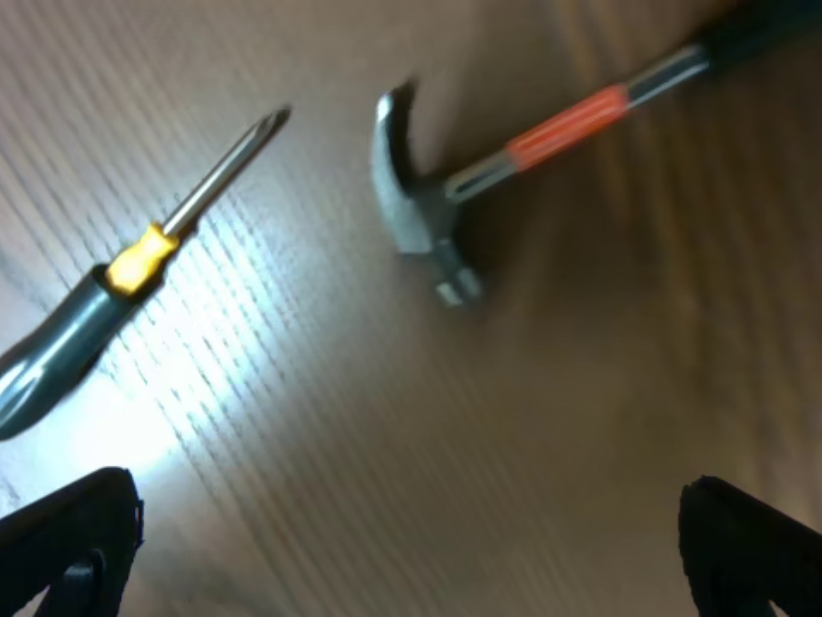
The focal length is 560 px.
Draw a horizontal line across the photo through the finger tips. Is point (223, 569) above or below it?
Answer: Below.
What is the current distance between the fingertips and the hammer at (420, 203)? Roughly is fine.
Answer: About 10 cm.
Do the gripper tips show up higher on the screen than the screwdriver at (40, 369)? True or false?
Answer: False.
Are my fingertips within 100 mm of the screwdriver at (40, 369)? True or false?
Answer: False.
